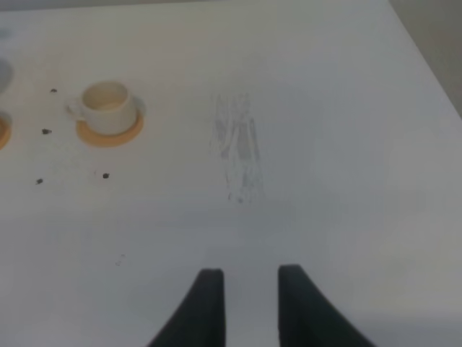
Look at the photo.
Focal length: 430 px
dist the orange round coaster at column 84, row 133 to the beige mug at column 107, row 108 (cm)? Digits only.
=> 3.7
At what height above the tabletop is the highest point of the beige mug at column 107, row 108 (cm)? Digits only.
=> 4.5
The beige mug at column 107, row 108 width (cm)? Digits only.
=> 5.7
